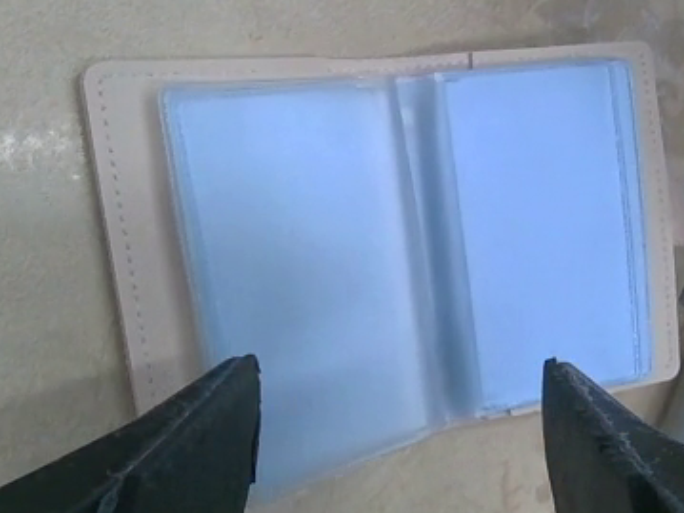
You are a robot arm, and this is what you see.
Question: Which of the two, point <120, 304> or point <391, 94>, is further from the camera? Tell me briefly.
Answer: point <391, 94>

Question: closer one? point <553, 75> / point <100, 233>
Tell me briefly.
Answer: Should be point <100, 233>.

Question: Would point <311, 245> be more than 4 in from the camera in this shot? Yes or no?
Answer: yes

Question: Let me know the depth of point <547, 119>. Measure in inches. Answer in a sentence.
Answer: Point <547, 119> sits about 8.1 in away.

